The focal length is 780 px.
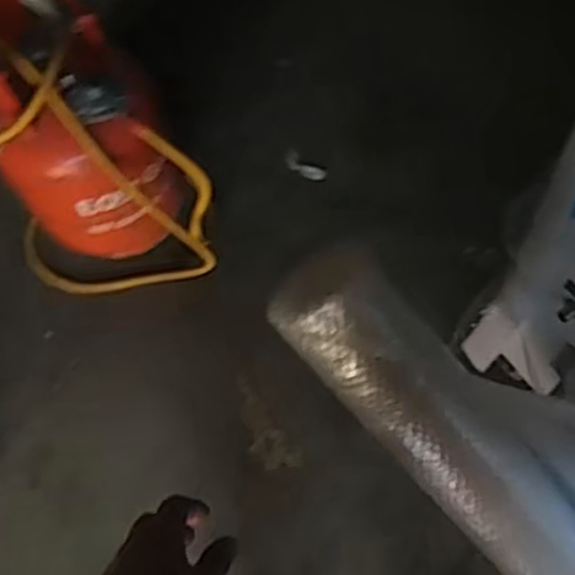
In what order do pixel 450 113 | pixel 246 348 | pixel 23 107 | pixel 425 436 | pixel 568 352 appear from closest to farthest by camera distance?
pixel 425 436 < pixel 568 352 < pixel 23 107 < pixel 246 348 < pixel 450 113

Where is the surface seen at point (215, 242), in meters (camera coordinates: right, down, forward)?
(-0.135, -0.089, 1.557)

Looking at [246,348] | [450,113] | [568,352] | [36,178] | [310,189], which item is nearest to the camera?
[568,352]

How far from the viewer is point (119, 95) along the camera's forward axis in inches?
48.96

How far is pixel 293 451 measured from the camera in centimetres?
148.2

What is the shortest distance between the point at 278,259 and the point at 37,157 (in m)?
0.51

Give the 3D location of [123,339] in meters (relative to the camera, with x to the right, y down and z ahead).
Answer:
(-0.312, 0.100, 1.581)

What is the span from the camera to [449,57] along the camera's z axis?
1.99 m

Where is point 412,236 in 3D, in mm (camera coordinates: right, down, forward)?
(301, -122, 1828)

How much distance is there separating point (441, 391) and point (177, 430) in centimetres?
76.1

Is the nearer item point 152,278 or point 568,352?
point 568,352

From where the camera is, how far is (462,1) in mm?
1971

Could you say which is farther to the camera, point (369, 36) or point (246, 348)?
point (369, 36)

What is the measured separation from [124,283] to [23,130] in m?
0.42

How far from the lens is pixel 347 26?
6.528ft

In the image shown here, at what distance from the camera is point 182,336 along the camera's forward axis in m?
1.56

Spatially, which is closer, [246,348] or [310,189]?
[246,348]

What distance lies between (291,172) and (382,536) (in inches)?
30.19

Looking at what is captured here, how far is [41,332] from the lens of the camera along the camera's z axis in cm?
160.0

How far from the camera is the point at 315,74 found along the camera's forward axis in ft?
6.52

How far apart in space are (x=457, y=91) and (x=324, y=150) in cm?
39.0

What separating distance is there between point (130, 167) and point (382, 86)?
890 mm

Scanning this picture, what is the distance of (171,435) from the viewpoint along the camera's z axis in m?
1.53
